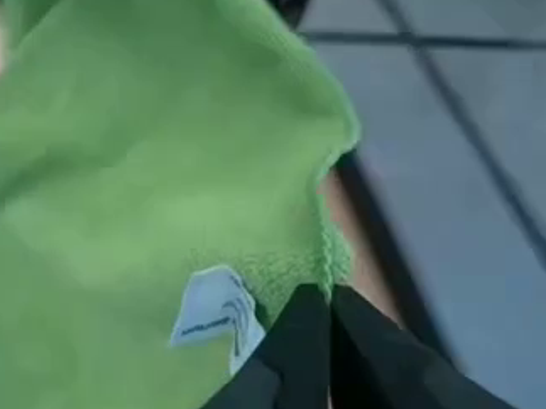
**Say the depth of the surface at (545,370). In feet, please.**
~4.8 ft

**i need the depth for the surface at (462,320)
In feet, please.**
~4.9 ft

**How far is the surface at (465,109) away from the surface at (418,406) in feet?**
~7.2 ft

**What's the distance to the surface at (418,406) from the camera position in feet?**
~0.2 ft

**how far away is the surface at (372,294) from the camera in this shot
In feet, please.**
~1.4 ft

